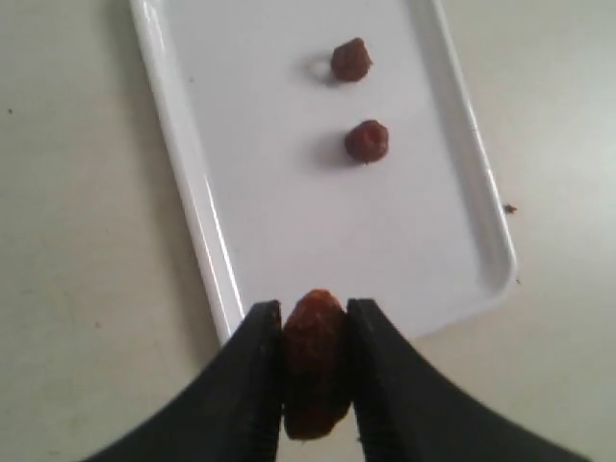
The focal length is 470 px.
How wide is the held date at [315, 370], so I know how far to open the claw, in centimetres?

1.4

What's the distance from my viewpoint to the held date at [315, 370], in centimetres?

10.2

